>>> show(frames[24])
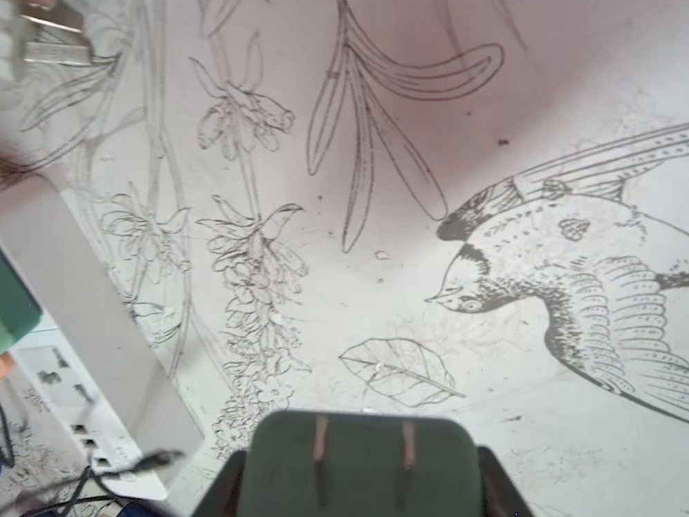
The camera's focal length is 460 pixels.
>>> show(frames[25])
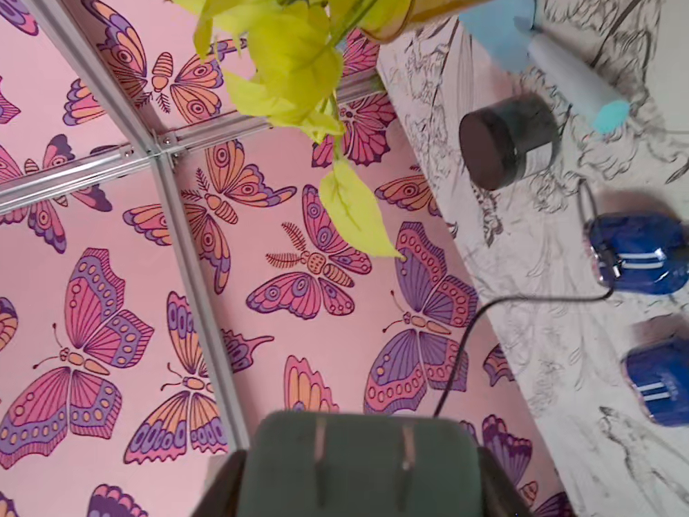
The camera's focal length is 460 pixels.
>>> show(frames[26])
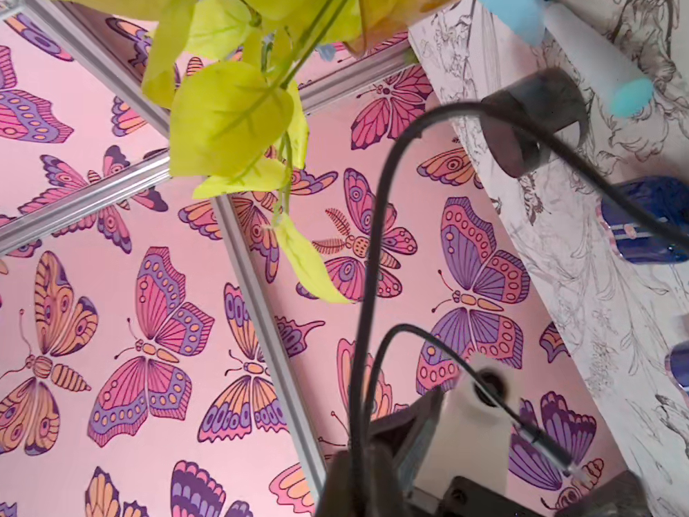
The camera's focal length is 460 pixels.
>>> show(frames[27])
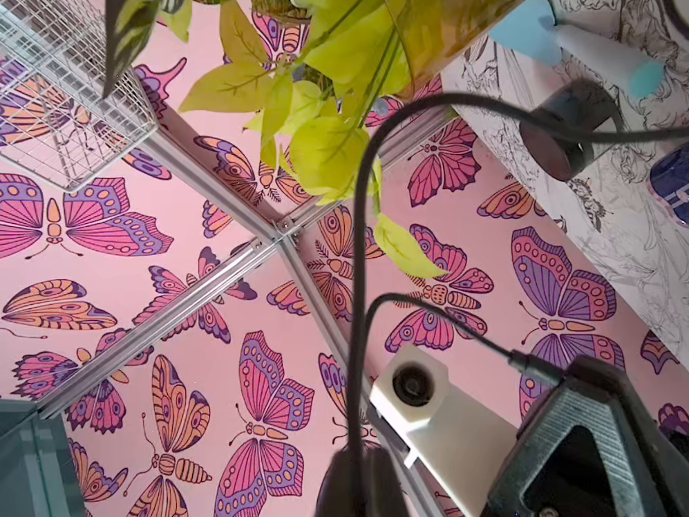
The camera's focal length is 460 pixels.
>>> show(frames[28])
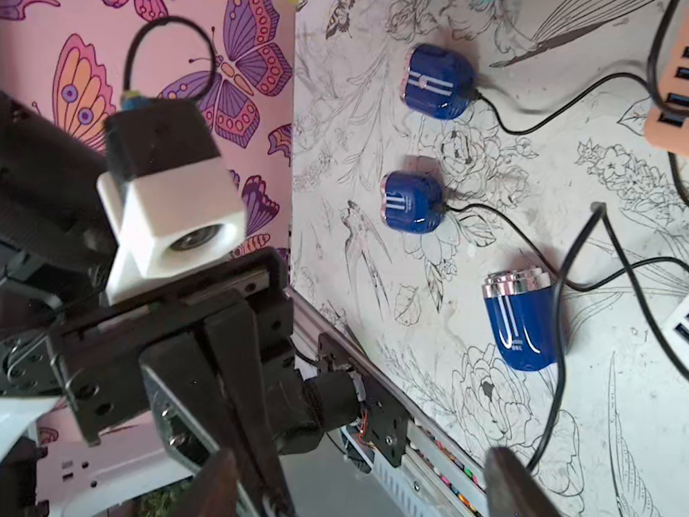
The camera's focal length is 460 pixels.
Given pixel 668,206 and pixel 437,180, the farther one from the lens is pixel 437,180.
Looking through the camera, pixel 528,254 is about 36.5 centimetres away.
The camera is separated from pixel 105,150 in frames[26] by 74.0 centimetres.
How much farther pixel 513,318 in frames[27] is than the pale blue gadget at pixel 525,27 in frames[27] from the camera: 35.5 centimetres.
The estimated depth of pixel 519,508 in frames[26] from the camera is 24.1 centimetres.
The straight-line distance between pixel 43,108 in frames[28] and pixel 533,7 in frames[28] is 63.5 centimetres.
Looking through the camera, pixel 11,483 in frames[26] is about 79.8 centimetres away.
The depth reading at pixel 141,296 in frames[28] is 21.1 centimetres.
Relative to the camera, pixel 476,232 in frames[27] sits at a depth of 82.1 centimetres.
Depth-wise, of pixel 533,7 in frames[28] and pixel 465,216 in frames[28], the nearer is pixel 533,7 in frames[28].
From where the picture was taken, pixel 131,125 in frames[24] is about 17.6 centimetres away.
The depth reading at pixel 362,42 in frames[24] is 13.0 centimetres.
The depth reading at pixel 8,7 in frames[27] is 37.5 centimetres.
